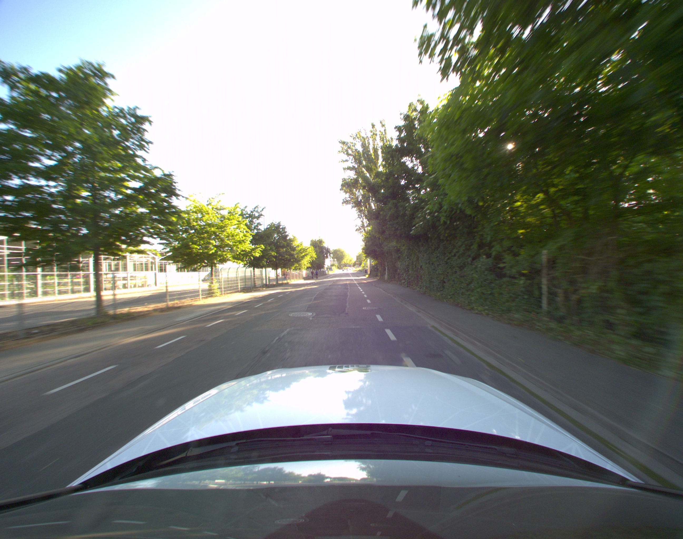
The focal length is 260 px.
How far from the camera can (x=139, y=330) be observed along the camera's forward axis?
283 inches

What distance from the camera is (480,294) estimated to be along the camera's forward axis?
8.14 m

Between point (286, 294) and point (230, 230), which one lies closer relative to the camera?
point (286, 294)

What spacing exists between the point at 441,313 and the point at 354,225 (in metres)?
42.6

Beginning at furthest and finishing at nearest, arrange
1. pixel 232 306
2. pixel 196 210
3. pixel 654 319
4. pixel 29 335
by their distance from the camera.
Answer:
pixel 196 210 > pixel 232 306 > pixel 29 335 > pixel 654 319

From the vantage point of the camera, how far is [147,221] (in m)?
8.02

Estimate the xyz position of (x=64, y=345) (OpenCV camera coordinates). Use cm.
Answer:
(-640, 174, 581)

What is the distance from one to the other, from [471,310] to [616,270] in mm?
3632

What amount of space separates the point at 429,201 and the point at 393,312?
4056 millimetres

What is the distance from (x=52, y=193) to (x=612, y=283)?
533 inches

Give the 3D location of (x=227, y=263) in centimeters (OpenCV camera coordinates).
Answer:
(-847, -35, 1816)

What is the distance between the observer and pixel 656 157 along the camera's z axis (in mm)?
3486

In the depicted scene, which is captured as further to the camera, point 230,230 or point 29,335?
point 230,230

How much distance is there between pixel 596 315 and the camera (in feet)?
15.5

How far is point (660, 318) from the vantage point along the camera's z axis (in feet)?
11.8

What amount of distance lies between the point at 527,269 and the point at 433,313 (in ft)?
8.75

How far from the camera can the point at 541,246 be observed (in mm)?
6524

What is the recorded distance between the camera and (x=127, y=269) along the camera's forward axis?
26.7 m

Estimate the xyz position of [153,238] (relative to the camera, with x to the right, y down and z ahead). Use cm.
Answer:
(-742, -112, 984)

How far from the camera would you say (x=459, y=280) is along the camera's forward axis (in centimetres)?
962

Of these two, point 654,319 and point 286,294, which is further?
point 286,294

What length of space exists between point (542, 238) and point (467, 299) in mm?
2930

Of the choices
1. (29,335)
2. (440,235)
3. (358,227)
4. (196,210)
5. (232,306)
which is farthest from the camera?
(358,227)
